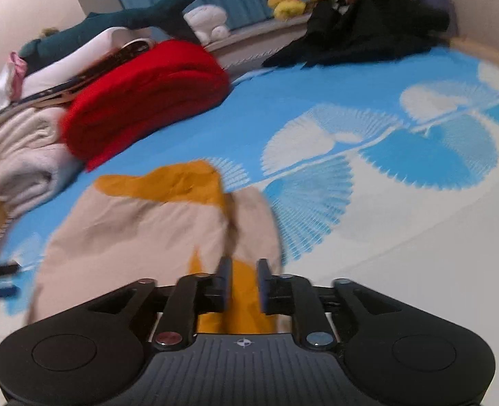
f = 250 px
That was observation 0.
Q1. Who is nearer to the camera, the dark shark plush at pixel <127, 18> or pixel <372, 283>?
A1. pixel <372, 283>

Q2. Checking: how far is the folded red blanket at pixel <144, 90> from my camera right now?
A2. approximately 64.9 cm

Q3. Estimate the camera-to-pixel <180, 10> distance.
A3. approximately 67.4 cm

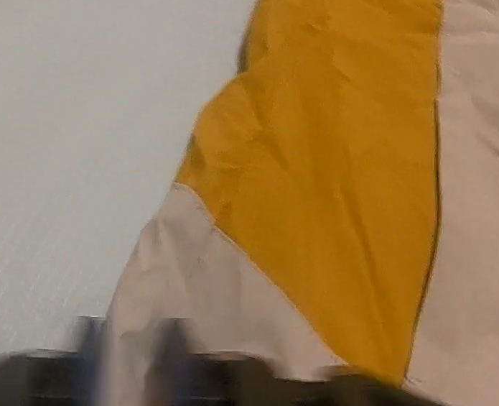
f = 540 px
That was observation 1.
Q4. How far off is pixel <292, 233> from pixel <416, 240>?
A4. approximately 6.5 cm

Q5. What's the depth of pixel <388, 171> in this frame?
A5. approximately 24.8 cm

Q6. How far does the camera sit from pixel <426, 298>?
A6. approximately 22.2 cm

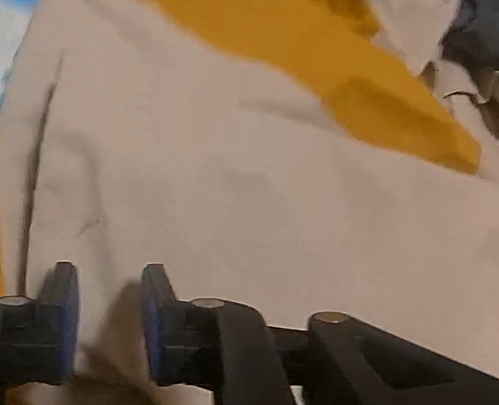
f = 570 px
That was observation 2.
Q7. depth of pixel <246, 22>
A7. approximately 28.8 cm

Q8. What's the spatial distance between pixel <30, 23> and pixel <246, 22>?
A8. approximately 11.1 cm

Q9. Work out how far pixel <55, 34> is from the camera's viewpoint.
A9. approximately 23.8 cm

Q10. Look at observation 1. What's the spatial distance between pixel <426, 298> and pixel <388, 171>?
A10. approximately 6.2 cm

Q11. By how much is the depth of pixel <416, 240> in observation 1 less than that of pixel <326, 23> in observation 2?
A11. 8.3 cm

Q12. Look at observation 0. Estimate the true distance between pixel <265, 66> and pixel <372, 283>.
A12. approximately 90.3 cm

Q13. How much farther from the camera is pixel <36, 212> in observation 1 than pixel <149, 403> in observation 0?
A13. 16.2 cm

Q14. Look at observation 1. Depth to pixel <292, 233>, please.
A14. approximately 20.9 cm

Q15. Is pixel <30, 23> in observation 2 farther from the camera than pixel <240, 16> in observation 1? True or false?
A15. false

